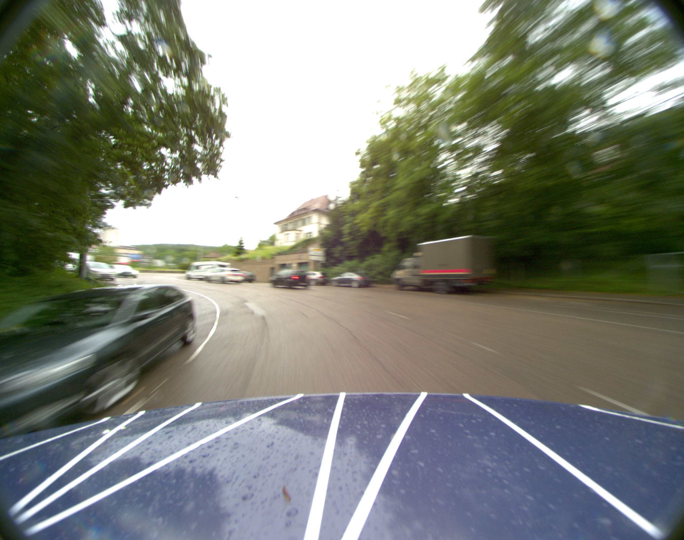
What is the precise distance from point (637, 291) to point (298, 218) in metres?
46.5

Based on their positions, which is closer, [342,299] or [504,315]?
[504,315]

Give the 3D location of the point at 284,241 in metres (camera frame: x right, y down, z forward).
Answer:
(-11.57, -5.72, 49.17)

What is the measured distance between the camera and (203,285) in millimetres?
20853

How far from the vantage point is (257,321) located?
8.07 meters

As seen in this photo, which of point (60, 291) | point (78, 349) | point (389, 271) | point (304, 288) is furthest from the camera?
point (389, 271)

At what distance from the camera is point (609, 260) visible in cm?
1191

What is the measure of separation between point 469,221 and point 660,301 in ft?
26.5

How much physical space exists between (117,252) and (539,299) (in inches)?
3188

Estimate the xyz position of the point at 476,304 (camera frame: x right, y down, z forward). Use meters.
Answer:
(5.76, 1.48, 10.24)

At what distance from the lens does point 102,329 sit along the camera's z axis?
3.56m

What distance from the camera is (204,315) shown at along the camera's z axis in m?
9.30

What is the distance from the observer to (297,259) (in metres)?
32.5

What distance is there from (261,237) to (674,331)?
4903cm

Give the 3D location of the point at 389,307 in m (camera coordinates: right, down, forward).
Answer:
(2.01, 1.56, 10.03)

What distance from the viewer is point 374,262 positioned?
24.9 m

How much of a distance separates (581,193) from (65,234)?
2057cm

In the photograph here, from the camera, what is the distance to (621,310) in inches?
307

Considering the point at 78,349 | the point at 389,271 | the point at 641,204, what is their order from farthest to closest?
the point at 389,271, the point at 641,204, the point at 78,349

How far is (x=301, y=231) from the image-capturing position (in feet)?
158

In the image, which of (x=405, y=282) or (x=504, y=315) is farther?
(x=405, y=282)

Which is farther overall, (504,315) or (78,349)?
(504,315)

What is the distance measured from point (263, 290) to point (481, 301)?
13.9 meters
